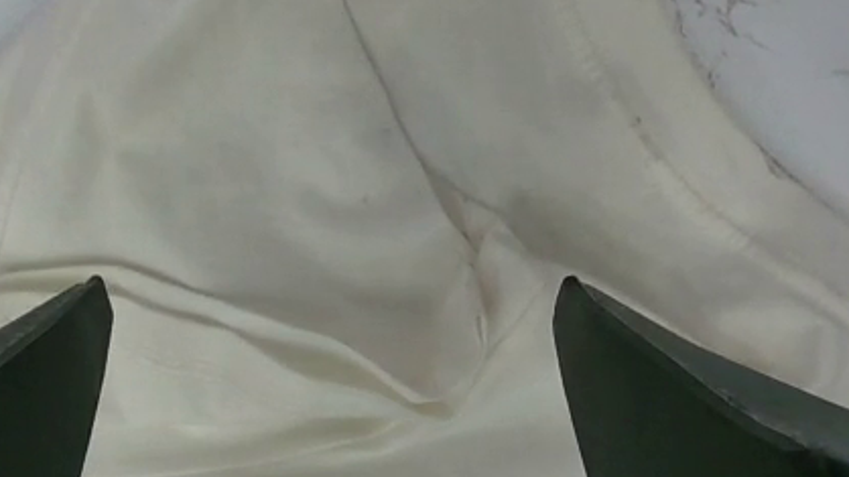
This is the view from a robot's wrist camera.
**Question:** Would the gripper still be short of the cloth at <354, 80> after advancing 8 cm in the direction it points? Answer in JSON.
**Answer:** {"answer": true}

**Question:** Could you work out how far sideways the hand has to go to line up with the cloth at <354, 80>? I need it in cm. Answer in JSON. Count left as positive.
**Answer:** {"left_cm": -0.7}

